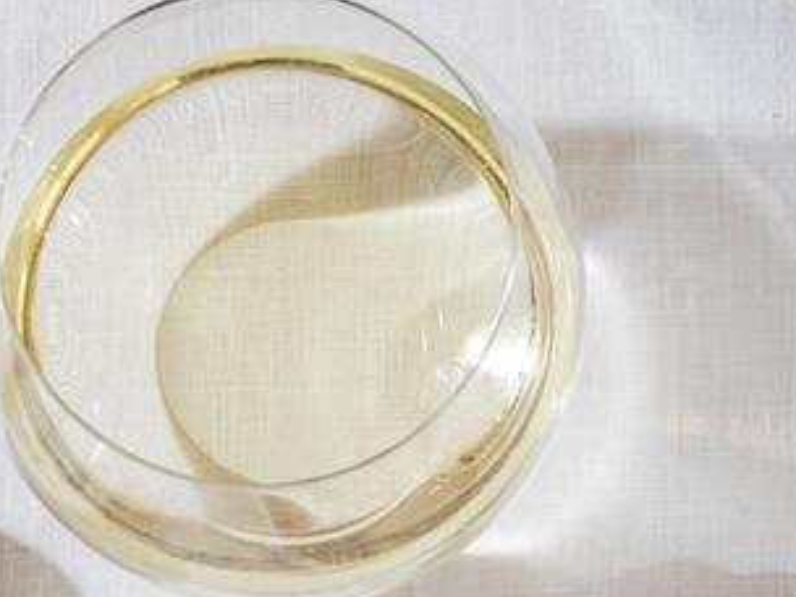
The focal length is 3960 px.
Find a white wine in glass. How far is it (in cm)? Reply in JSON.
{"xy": [278, 297], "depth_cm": 68.9}
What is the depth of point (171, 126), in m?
0.69
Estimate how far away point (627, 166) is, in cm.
71.3
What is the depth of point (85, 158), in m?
0.68
